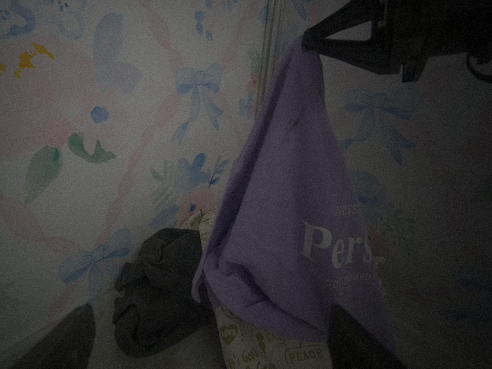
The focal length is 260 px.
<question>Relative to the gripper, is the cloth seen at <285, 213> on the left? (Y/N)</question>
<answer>N</answer>
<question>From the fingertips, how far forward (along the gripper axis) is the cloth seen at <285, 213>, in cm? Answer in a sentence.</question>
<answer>The cloth seen at <285, 213> is 17.0 centimetres ahead.</answer>
